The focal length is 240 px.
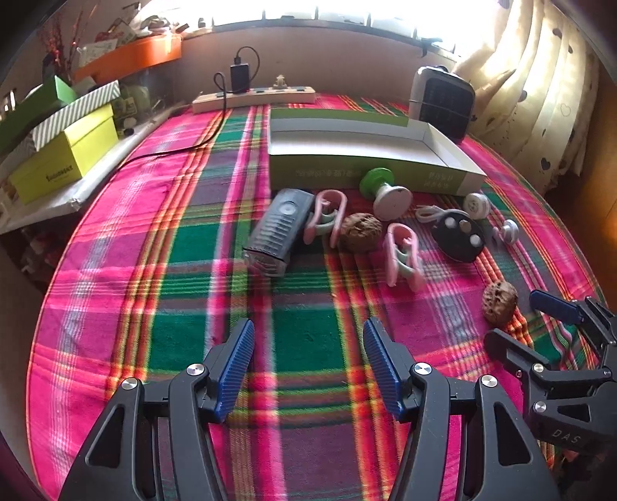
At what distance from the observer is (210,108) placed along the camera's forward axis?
1.240 ft

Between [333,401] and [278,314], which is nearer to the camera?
[333,401]

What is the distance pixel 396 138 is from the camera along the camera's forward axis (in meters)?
0.30

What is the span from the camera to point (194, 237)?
0.17 meters

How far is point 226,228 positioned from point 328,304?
0.09m

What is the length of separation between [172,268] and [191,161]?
15.7 centimetres

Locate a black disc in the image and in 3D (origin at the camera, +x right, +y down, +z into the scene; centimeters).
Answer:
(457,235), at (11.7, -2.1, 15.9)

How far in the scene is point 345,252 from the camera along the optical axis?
0.532 feet

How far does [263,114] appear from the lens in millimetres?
346

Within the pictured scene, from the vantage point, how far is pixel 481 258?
0.553 feet

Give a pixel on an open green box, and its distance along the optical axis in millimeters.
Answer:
(321, 168), 186 millimeters

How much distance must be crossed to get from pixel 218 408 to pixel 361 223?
5.06 inches

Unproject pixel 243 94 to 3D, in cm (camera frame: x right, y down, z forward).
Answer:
(-12.9, -33.5, 37.7)

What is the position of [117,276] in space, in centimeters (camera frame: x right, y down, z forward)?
(-14.5, 1.1, 13.7)

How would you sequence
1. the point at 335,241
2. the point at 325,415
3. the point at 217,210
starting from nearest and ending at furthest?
1. the point at 325,415
2. the point at 335,241
3. the point at 217,210

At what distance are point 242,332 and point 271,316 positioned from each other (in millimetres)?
29

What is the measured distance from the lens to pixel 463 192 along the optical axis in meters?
0.22

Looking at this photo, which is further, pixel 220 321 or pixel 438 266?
pixel 438 266

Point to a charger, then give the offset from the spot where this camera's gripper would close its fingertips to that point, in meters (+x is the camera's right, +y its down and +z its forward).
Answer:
(240, 76), offset (-0.136, -0.406, 0.222)

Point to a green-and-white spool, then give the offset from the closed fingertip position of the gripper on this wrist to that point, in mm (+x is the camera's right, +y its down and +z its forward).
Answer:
(386,193), offset (56, -85, 30)

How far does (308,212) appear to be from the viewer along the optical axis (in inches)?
6.21

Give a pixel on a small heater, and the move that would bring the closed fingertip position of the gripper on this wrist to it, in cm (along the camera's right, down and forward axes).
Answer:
[444, 102], offset (22.3, -29.8, 14.8)
